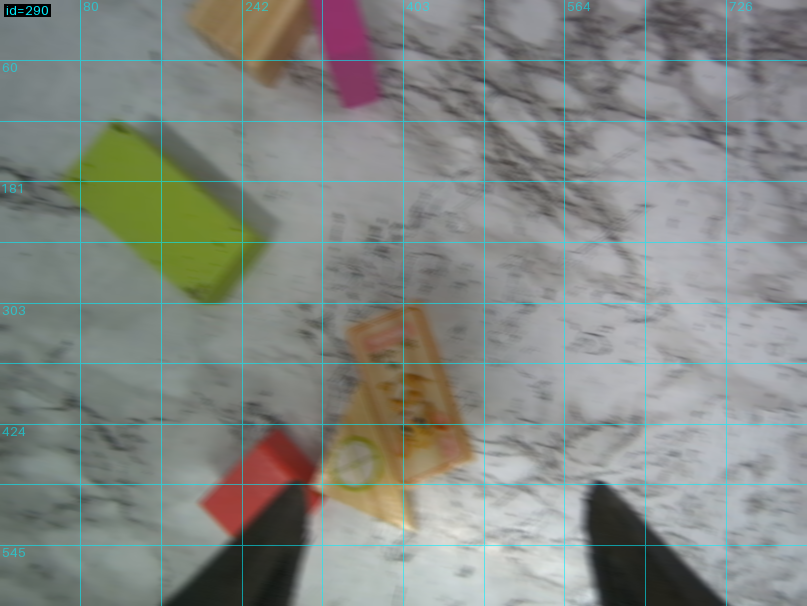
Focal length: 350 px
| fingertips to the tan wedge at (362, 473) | 1.8 inches |
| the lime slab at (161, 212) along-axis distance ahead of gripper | 2.4 inches |
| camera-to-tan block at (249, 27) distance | 4.9 inches |
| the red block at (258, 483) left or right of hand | Left |
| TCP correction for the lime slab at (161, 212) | Left by 3.8 inches and up by 2.3 inches |
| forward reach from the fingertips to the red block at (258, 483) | 0.9 inches |
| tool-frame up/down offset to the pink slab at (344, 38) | Up by 4.2 inches |
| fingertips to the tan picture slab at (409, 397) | 1.6 inches |
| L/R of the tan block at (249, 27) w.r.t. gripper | Left |
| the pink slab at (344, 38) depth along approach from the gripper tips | 2.9 inches |
